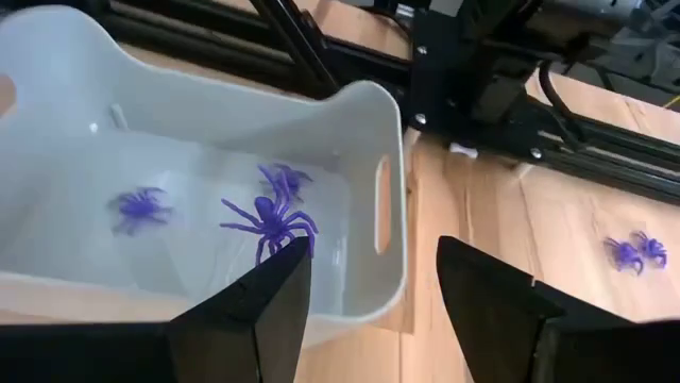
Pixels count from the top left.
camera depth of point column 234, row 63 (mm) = 288
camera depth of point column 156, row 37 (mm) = 282
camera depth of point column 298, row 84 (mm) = 294
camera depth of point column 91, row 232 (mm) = 193
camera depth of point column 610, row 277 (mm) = 266
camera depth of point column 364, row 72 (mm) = 317
